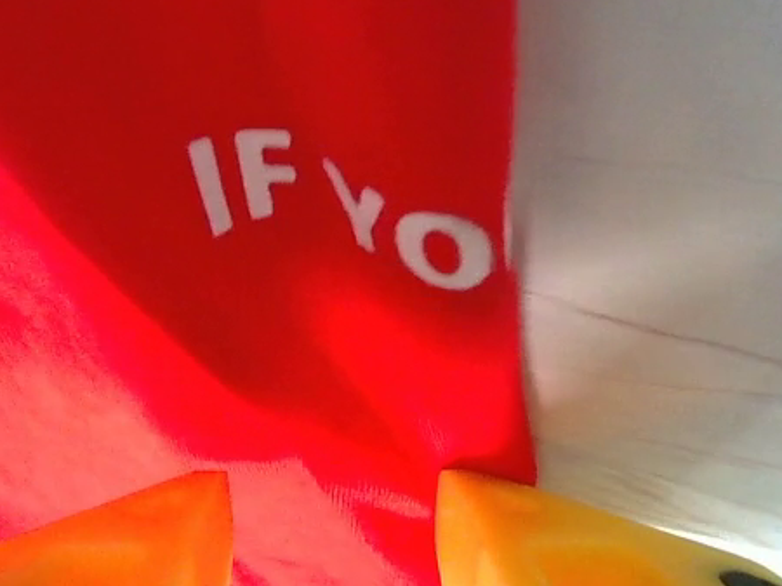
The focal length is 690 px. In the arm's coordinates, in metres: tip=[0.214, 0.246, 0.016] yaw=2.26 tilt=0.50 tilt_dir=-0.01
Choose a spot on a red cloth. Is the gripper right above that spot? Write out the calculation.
Red cloth: pixel (26, 332)
Spot straight below the gripper: (347, 462)
Gap right in the image ≈ -0.054 m
Gap up in the image ≈ 0.004 m
Image right, in the arm's axes = (cos(yaw), sin(yaw)) = (cos(2.26), sin(2.26)) = (-0.636, 0.772)
Image up, in the arm's axes = (-sin(yaw), cos(yaw)) = (-0.772, -0.636)
Move = gap right × image right + gap up × image up = -0.054 × (-0.636, 0.772) + 0.004 × (-0.772, -0.636) = (0.031, -0.044) m
Goal = tip + move = (0.214, 0.246) + (0.031, -0.044) = (0.245, 0.202) m
Distance to move = √(0.031² + (-0.044)²) = 0.054 m
Lined up (within 0.02 m)? 0.054 ≥ 0.02, so no
